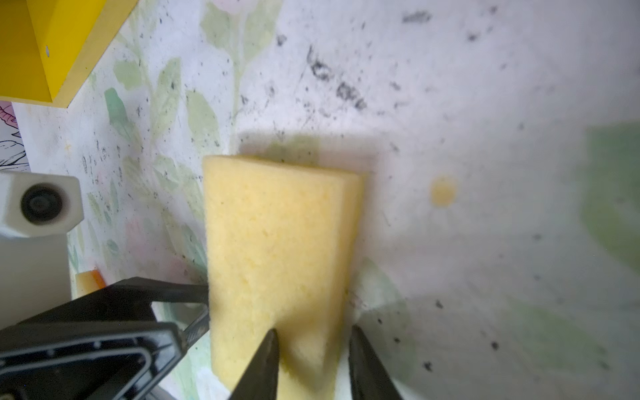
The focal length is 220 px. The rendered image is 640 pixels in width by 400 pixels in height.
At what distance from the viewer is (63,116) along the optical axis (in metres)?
0.266

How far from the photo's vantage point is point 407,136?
0.072m

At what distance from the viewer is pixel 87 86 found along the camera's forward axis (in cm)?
20.6

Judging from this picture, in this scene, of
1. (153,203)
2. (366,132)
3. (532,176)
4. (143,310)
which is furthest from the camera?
(153,203)

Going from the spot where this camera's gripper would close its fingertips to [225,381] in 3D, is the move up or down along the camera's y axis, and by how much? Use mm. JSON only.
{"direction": "down", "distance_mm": 36}

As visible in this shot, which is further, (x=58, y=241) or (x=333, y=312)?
(x=58, y=241)

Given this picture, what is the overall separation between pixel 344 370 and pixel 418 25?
0.414ft

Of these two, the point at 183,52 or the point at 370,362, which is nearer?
the point at 370,362

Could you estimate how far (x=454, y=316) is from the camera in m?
0.074

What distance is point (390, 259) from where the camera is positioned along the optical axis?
0.270 ft

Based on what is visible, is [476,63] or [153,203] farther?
[153,203]

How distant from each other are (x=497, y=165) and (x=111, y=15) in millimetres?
229

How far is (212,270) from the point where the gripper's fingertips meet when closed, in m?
0.056

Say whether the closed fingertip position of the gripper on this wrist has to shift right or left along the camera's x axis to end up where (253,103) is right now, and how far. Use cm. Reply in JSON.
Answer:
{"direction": "left", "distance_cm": 2.7}

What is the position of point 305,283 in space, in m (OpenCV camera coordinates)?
(-0.003, 0.024, 0.080)

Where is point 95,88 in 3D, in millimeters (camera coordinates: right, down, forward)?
(-193, -102, 198)

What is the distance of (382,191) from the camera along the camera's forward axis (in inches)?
3.12

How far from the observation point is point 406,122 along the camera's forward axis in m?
0.071

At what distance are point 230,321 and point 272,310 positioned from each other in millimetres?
32

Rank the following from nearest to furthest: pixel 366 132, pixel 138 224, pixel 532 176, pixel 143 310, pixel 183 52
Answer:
pixel 532 176
pixel 366 132
pixel 183 52
pixel 143 310
pixel 138 224

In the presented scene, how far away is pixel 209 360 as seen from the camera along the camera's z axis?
174 millimetres

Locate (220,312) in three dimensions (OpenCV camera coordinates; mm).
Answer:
(-47, 47, 112)

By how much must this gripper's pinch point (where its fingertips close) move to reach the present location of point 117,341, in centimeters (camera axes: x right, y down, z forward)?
(-8.2, 0.1, 0.0)

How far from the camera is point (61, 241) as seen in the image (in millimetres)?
134

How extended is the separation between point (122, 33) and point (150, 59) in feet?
0.132

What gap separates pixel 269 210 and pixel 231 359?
82mm

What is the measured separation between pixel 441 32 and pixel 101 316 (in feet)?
0.702
